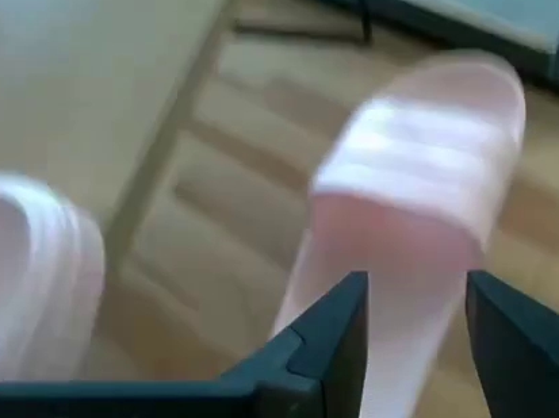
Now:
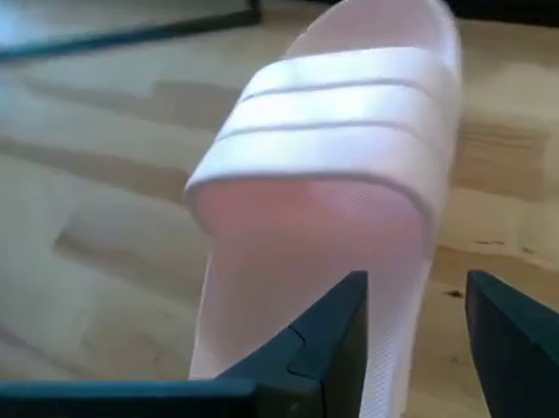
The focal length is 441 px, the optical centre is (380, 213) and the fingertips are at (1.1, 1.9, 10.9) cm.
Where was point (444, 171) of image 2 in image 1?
[494, 220]
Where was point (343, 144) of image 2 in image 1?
[424, 183]
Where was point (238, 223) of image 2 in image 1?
[338, 222]
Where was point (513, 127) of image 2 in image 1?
[549, 193]
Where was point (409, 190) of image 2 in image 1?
[466, 231]
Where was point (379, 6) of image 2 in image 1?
[472, 75]
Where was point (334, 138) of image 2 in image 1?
[420, 177]
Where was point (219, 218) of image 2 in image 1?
[326, 215]
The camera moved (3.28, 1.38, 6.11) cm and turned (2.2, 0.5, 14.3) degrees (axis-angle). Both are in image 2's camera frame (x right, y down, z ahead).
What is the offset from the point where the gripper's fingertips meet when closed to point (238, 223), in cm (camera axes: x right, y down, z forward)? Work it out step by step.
Match in image 1: (338, 222)
Lens distortion: small
Corrected for the turn = (338, 222) rotated by (-2.2, -0.5, -14.3) degrees = (340, 249)
Parallax in x = 340 - 238 = 102 px
Pixels from centre = 340 - 380 = -40 px
Depth = (focal length * move right - pixels from centre * move ahead) / parallax = (441 * 3.28 - (-40) * 6.11) / 102 = (1446.48 - (-244.4)) / 102 = 1690.88 / 102 = 16.6 cm
Right of the camera = (x - centre x) * depth / focal length = (238 - 380) * 16.6 / 441 = -5.3 cm
Down from the camera = (y - centre y) * depth / focal length = (223 - 213) * 16.6 / 441 = 0.4 cm
Offset = (right, down, depth) - fingertips = (-5.3, 0.4, 16.6) - (1.1, 1.9, 10.9) = (-6.4, -1.5, 5.7) cm
Between the fingers? no
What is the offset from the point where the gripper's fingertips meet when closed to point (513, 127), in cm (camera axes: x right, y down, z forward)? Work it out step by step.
Match in image 1: (549, 193)
Lens distortion: small
Corrected for the turn = (549, 193) rotated by (-2.2, -0.5, -14.3) degrees = (536, 169)
Parallax in y = 169 - 127 = 42 px
Pixels from centre = 169 - 213 = -44 px
Depth = (focal length * move down - pixels from centre * move ahead) / parallax = (441 * 1.38 - (-44) * 6.11) / 42 = (608.58 - (-268.84)) / 42 = 877.42 / 42 = 20.9 cm
Right of the camera = (x - centre x) * depth / focal length = (513 - 380) * 20.9 / 441 = 6.3 cm
Down from the camera = (y - centre y) * depth / focal length = (127 - 213) * 20.9 / 441 = -4.1 cm
Offset = (right, down, depth) - fingertips = (6.3, -4.1, 20.9) - (1.1, 1.9, 10.9) = (5.2, -6.0, 10.0) cm
Between the fingers? no
